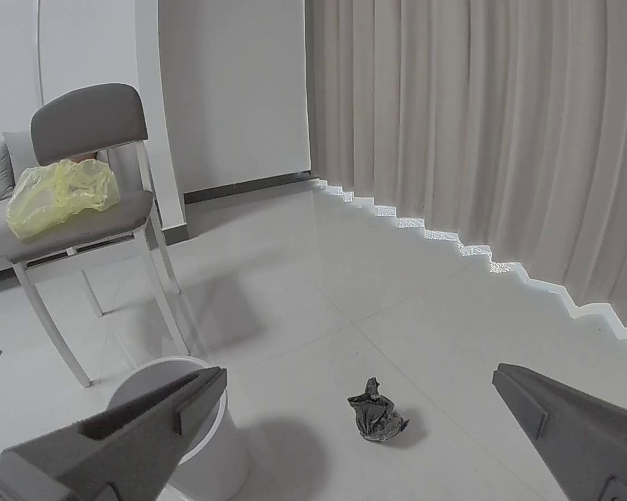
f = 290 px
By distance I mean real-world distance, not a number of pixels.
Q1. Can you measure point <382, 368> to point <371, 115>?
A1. 1.45m

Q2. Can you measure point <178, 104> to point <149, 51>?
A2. 0.78m

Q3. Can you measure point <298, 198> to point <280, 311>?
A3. 1.27m

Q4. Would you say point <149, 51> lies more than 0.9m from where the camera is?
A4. yes

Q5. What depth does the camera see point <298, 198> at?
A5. 2.13m

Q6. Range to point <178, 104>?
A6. 1.89m

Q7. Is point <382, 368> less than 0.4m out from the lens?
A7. no

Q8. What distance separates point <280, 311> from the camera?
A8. 1.01m

